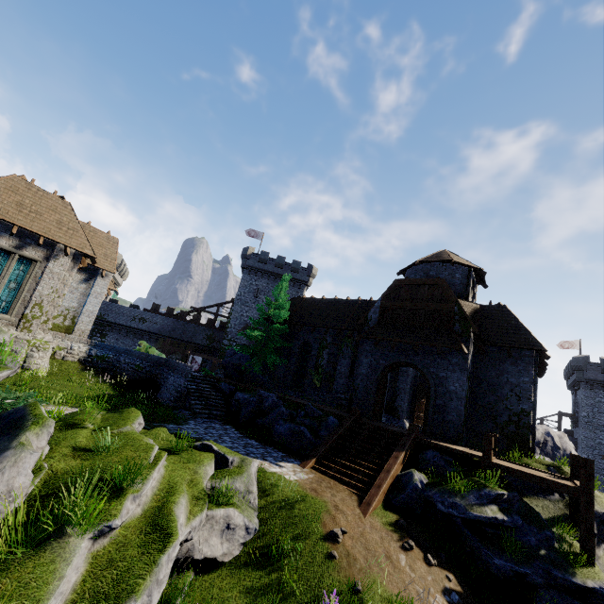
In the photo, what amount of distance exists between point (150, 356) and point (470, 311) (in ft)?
73.3

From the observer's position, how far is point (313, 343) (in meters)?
25.6

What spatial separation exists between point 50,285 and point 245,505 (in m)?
18.3

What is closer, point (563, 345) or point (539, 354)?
point (539, 354)

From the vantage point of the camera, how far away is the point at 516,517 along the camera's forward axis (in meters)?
10.4

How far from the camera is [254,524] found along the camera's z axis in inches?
318

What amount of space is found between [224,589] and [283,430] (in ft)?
26.7

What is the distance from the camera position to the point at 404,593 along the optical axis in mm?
7836

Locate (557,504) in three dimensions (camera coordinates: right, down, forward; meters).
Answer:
(11.00, 8.72, 13.01)

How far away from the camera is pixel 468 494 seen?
10633mm

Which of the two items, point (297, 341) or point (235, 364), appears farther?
point (297, 341)

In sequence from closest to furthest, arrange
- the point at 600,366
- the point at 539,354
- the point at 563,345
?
1. the point at 539,354
2. the point at 600,366
3. the point at 563,345

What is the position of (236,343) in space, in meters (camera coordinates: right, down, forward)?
(-9.39, 5.88, 43.25)

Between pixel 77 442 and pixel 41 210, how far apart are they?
17.8 metres

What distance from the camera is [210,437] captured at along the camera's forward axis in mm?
13484

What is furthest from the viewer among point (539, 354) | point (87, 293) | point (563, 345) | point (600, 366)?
point (563, 345)

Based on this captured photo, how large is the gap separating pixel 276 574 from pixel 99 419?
650 cm

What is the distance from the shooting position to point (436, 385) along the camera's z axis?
16562 millimetres

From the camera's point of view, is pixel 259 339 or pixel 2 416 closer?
pixel 2 416

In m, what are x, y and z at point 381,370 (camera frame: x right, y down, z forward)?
(4.84, 4.15, 18.31)

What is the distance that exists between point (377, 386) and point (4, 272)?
22452 millimetres

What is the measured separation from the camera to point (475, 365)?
60.6 ft

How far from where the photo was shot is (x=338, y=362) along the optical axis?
23469mm
